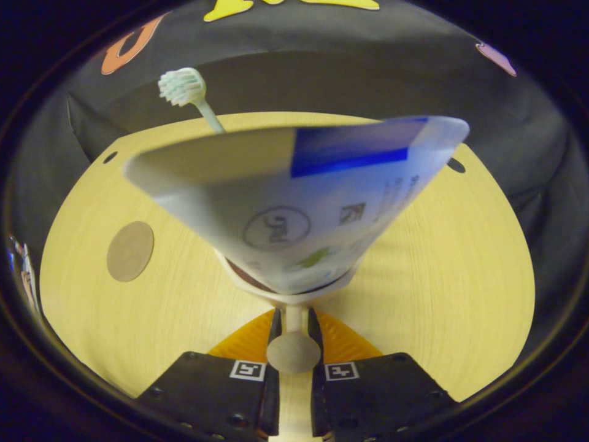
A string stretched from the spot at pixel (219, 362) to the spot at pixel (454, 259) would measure 26.3 centimetres.
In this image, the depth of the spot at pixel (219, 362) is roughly 6.1 centimetres.
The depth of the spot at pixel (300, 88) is 32.9 centimetres.
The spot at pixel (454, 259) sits 17.9 centimetres from the camera.
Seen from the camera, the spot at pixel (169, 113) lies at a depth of 37.2 centimetres.
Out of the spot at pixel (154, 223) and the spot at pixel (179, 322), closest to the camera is the spot at pixel (179, 322).
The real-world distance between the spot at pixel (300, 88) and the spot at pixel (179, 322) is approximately 48.8 centimetres.
